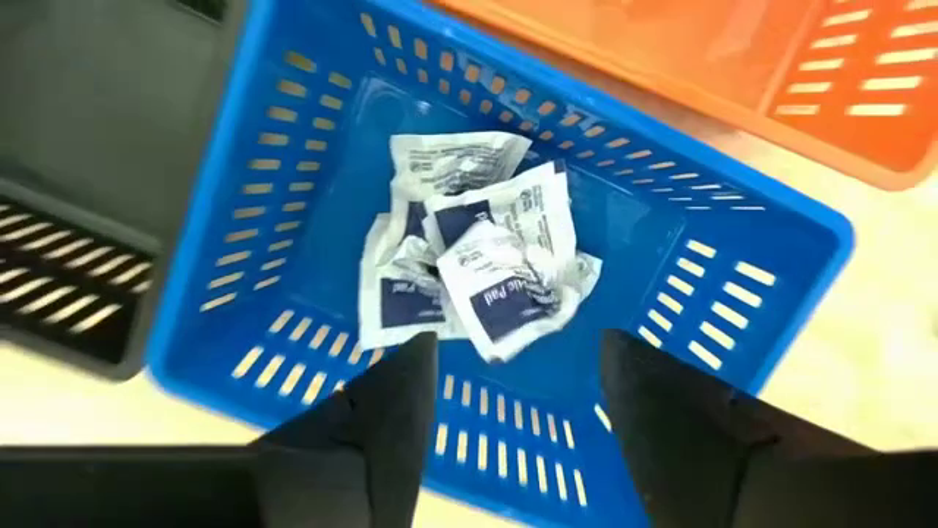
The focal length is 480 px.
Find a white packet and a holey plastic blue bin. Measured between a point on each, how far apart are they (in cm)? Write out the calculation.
White packet: at (516, 301), depth ≈ 14.5 cm
Holey plastic blue bin: at (721, 248), depth ≈ 15.1 cm
Gap in the image plane ≈ 6.8 cm
Depth gap = 15.1 - 14.5 = 0.6 cm
Straight-line distance = sqrt(gap in the image plane^2 + depth gap^2) = sqrt(6.8^2 + 0.6^2) = 6.8 cm
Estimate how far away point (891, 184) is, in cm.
11.4
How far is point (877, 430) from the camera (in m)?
0.20
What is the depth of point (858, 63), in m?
0.14
